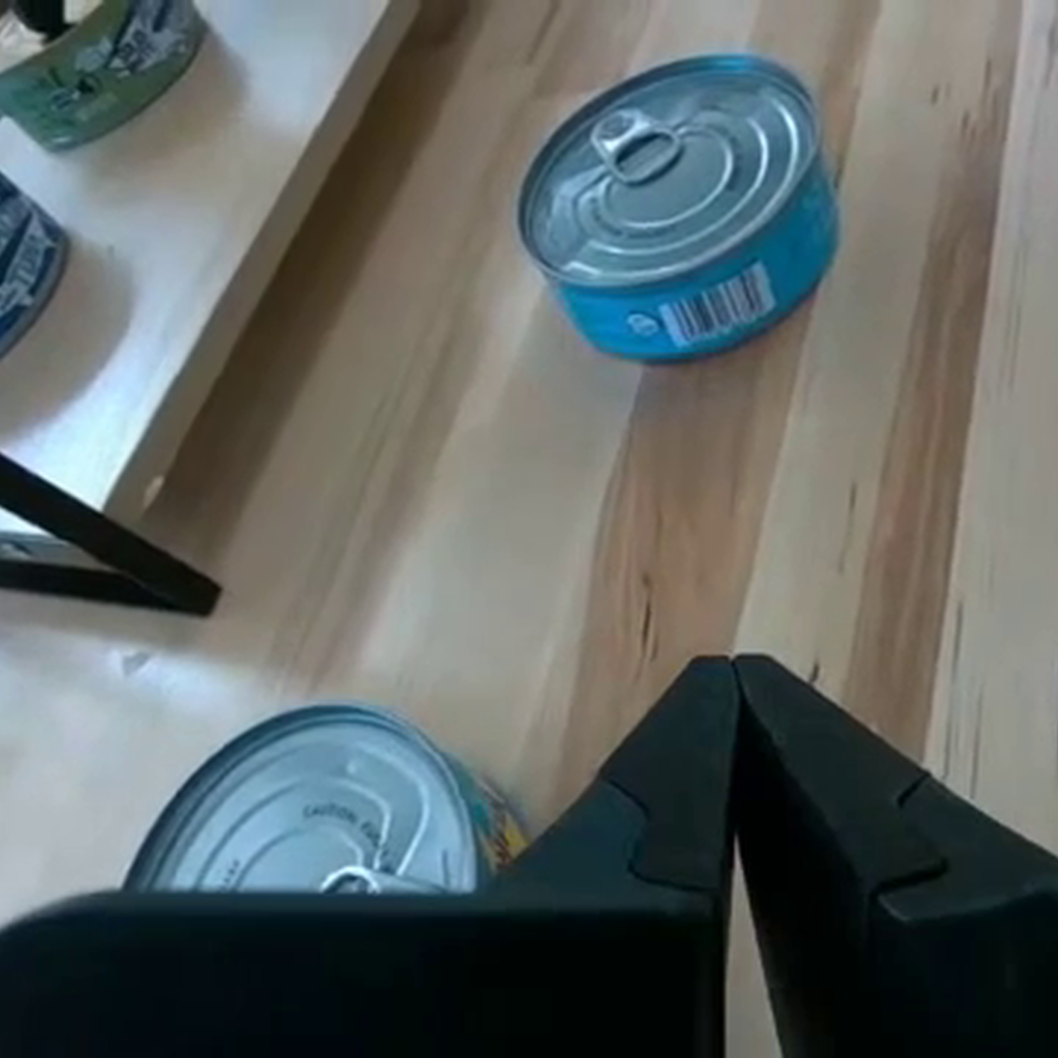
Moving the gold-lidded tin at column 74, row 83 away from the photo's centre by pushing: which side is the pusher on, left or right?

right

If the gold-lidded tin at column 74, row 83 were knocked straight sideways toward the closer of the photo's left and right edges, which edge would it head for, right or left?

left

